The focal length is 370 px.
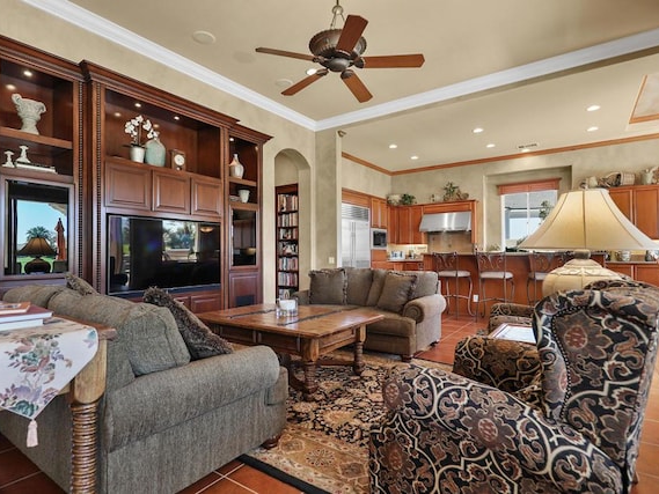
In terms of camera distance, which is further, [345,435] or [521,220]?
[521,220]

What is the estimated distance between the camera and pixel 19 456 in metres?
2.01

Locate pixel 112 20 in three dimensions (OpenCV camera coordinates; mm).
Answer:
(-1997, -2091, 3384)

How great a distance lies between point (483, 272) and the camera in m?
5.77

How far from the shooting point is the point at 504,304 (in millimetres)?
3297

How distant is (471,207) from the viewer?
8.28 metres

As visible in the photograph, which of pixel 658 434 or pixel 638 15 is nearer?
pixel 658 434

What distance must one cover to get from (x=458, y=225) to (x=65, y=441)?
794 centimetres

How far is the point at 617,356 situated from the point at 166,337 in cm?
161

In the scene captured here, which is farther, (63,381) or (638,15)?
(638,15)

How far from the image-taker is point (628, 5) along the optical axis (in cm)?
319

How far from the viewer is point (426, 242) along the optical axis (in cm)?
915

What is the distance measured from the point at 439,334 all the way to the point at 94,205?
3.83 m

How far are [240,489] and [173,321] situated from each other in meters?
0.87

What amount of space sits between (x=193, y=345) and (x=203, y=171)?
318cm

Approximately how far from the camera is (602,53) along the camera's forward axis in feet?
12.4

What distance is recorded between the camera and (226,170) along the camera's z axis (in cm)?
449

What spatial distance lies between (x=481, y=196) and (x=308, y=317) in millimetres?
6445

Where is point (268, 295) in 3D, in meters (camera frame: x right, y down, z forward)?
(-0.87, 0.69, 5.23)

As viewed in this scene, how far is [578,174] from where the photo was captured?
7.26 metres

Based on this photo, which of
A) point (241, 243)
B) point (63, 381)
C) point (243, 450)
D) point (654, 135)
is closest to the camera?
point (63, 381)

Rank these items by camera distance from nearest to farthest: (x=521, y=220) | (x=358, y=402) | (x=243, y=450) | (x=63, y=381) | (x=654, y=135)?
(x=63, y=381) → (x=243, y=450) → (x=358, y=402) → (x=654, y=135) → (x=521, y=220)

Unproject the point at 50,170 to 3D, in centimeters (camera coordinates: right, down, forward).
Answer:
(-231, -63, 302)
